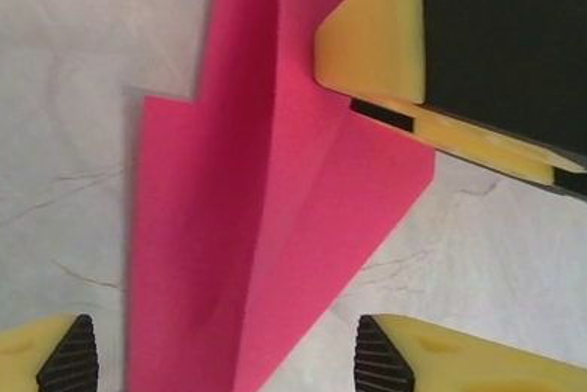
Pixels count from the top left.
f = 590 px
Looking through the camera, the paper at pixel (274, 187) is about fifteen centimetres away.
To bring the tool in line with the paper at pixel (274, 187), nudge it right.
